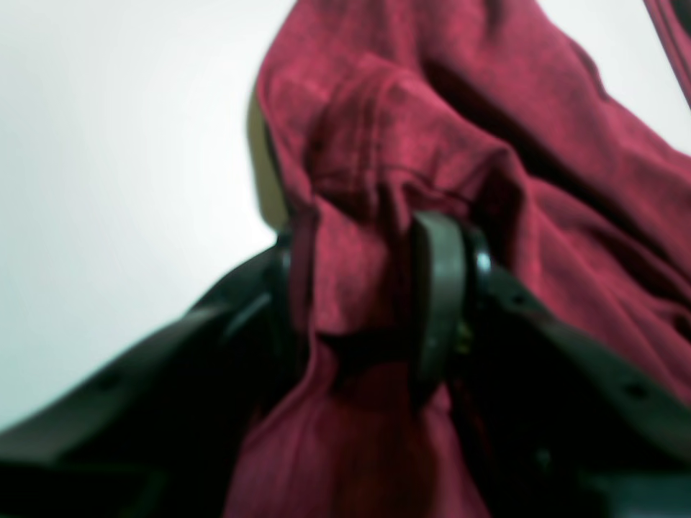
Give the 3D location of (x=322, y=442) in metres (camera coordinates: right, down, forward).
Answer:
(-0.006, 0.051, 0.108)

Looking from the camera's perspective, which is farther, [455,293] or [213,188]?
[213,188]

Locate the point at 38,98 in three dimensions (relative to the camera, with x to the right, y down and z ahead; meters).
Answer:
(-0.093, -0.048, 0.123)

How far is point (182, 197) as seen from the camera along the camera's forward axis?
126 millimetres

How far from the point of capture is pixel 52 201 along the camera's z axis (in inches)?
4.67

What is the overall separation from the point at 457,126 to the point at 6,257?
5.46 inches

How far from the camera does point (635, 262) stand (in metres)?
0.14

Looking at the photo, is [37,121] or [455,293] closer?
[455,293]

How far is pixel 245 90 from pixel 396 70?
0.05 meters

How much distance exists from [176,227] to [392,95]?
79mm

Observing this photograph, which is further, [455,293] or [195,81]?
[195,81]

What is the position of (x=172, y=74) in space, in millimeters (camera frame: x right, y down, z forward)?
(-57, -61, 134)

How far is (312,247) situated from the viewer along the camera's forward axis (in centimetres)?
11.5

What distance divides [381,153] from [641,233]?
0.10m

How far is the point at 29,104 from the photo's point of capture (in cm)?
12.2

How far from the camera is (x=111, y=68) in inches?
5.11

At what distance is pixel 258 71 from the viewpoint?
13.6 cm

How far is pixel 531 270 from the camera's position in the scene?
0.397 ft

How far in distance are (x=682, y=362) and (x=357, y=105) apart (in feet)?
0.49

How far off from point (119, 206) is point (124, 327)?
0.120 feet

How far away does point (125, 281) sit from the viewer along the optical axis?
0.12 m
